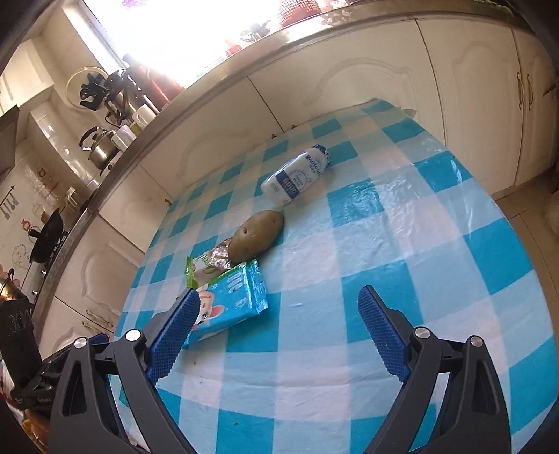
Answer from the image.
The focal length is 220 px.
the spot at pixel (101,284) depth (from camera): 627 mm
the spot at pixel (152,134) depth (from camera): 432 mm
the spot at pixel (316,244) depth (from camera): 208 mm
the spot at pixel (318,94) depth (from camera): 386 mm
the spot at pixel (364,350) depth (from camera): 122 mm
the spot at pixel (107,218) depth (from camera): 702 mm
